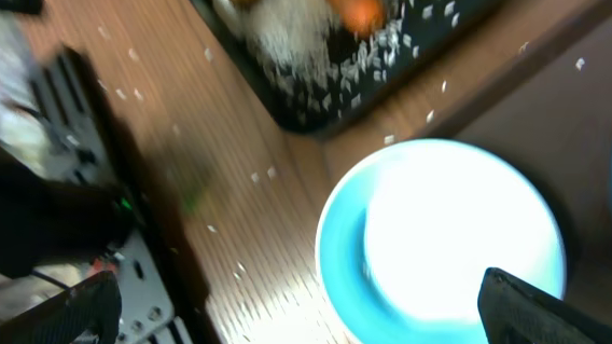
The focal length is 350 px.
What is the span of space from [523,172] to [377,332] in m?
0.129

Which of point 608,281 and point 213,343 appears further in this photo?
point 213,343

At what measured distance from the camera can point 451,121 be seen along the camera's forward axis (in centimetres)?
23.1

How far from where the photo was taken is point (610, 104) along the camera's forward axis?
20.2 cm

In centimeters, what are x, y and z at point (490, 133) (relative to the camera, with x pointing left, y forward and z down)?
(-11.7, 22.1, -2.4)

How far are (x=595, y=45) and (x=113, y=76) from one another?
393 millimetres

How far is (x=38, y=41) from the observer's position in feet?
1.306

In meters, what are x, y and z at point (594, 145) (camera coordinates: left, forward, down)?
(-0.166, 0.202, -0.016)

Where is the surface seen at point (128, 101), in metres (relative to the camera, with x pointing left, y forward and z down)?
(0.171, 0.334, -0.068)

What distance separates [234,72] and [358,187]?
0.160m

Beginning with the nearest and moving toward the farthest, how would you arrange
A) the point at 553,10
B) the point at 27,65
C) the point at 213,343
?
the point at 553,10 → the point at 213,343 → the point at 27,65

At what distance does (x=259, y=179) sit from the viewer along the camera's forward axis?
0.273 meters

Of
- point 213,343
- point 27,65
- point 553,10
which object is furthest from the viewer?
point 27,65

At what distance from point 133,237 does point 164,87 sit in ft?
0.458

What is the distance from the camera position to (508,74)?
0.225m

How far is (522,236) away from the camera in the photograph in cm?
19.4

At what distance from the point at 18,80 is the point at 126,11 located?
149 millimetres

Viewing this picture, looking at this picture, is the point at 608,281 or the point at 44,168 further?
the point at 44,168

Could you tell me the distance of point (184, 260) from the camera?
283 millimetres

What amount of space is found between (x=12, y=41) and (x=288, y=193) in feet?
1.318

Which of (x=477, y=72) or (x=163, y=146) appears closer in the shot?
(x=477, y=72)

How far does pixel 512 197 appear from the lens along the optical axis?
0.607 feet

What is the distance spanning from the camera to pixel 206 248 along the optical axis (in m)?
0.278
